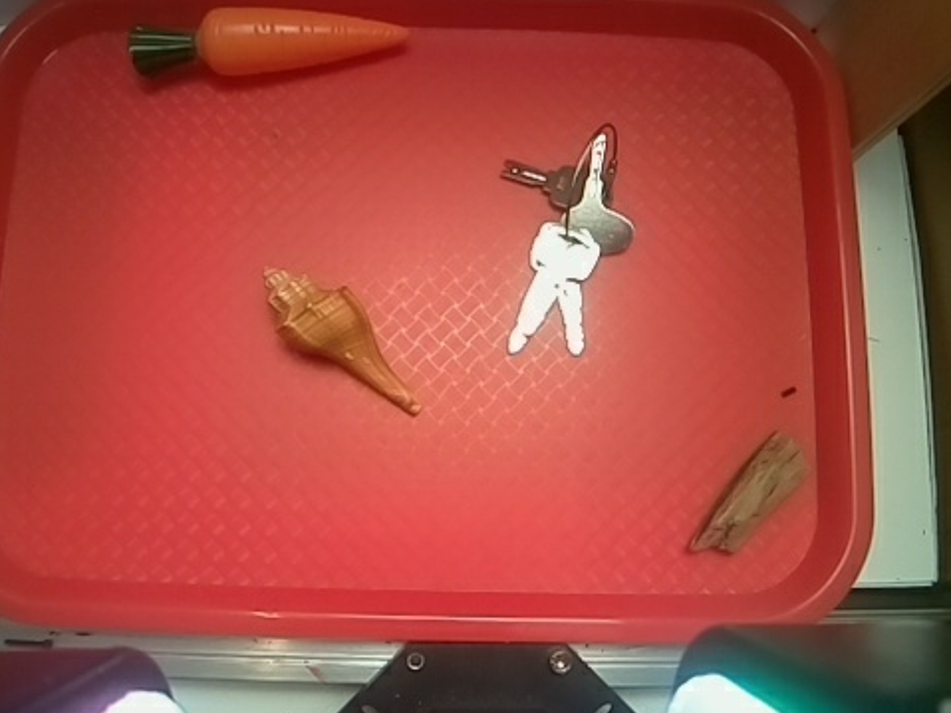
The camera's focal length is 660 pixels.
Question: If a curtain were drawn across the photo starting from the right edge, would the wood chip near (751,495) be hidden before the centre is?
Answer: yes

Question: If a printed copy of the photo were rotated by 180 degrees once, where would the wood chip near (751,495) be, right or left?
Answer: left

